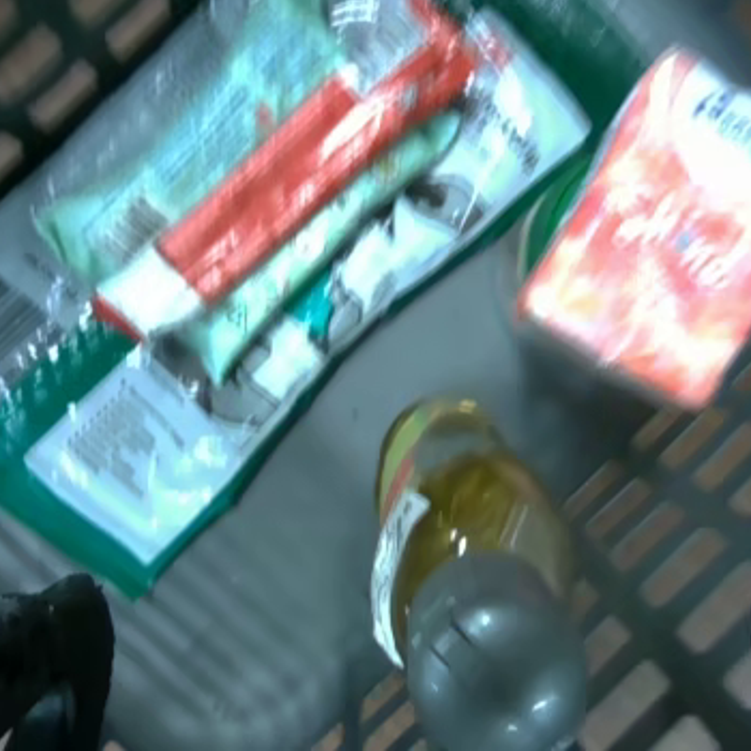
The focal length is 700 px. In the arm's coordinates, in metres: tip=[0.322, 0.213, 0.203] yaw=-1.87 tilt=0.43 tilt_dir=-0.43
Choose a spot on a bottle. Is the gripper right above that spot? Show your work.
Bottle: at (475, 629)
Going straight down, the gripper lands at: (430, 527)
Error right in the image ≈ 0.007 m
Error up in the image ≈ -0.012 m
Image right, in the arm's axes = (cos(yaw), sin(yaw)) = (cos(-1.87), sin(-1.87)) = (-0.295, -0.956)
Image up, in the arm's axes = (-sin(yaw), cos(yaw)) = (0.956, -0.295)
Move = error right × image right + error up × image up = 0.007 × (-0.295, -0.956) + (-0.012) × (0.956, -0.295) = (-0.014, -0.003) m
Goal = tip + move = (0.322, 0.213) + (-0.014, -0.003) = (0.308, 0.210) m
Length of the move = √((-0.014)² + (-0.003)²) = 0.014 m
Lined up (within 0.02 m)? 0.014 < 0.02, so yes
